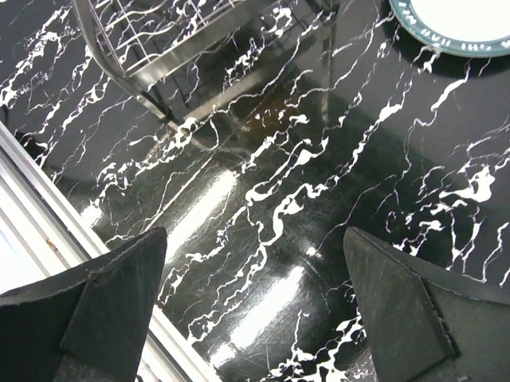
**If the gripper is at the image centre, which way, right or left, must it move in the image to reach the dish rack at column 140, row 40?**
Left

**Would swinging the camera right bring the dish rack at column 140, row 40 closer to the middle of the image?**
No

